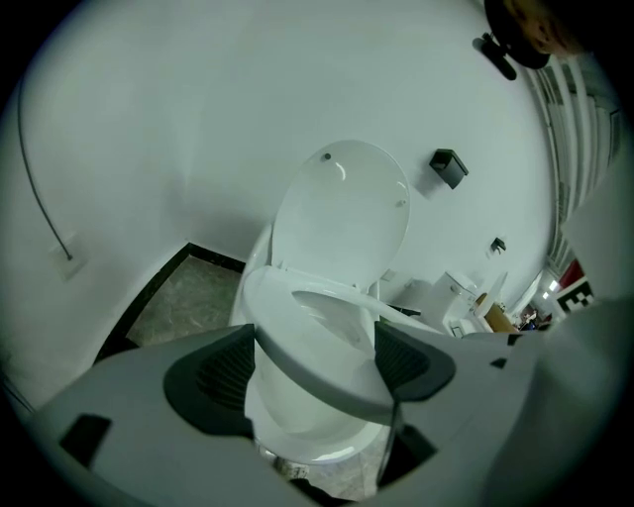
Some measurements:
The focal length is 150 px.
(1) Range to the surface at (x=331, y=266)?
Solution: roughly 431 mm
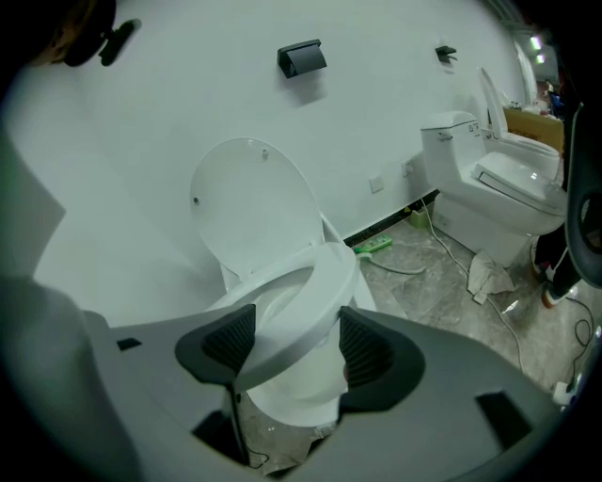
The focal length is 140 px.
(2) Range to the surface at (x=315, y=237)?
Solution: roughly 428 mm
